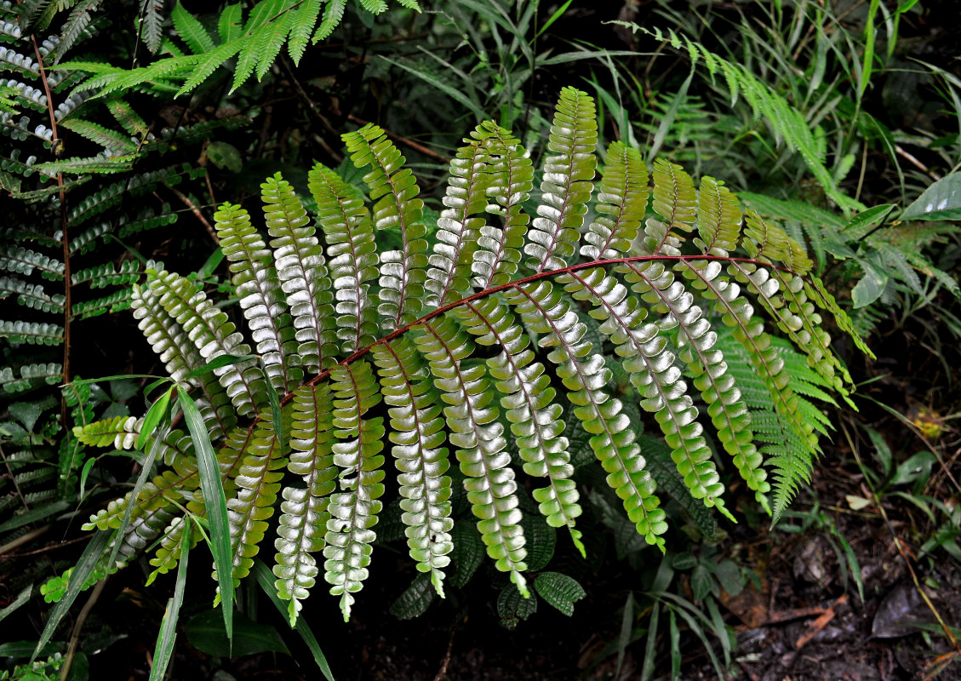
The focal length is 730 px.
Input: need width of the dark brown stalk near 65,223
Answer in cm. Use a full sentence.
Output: To grasp the dark brown stalk near 65,223, the gripper must open about 0.4 cm.
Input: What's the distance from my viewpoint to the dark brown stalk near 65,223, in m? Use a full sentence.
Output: The z-distance from the camera to the dark brown stalk near 65,223 is 0.743 m.
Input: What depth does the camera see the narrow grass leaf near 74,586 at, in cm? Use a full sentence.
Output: The distance between the lens and the narrow grass leaf near 74,586 is 59.5 cm.
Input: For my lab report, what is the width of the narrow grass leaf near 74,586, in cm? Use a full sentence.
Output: Width-wise, the narrow grass leaf near 74,586 comes in at 1.3 cm.
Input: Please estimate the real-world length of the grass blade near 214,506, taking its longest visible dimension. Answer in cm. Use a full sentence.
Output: The length of the grass blade near 214,506 is about 18.9 cm.
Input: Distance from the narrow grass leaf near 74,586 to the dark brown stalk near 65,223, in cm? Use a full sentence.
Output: distance from the dark brown stalk near 65,223 to the narrow grass leaf near 74,586 is roughly 36.4 cm
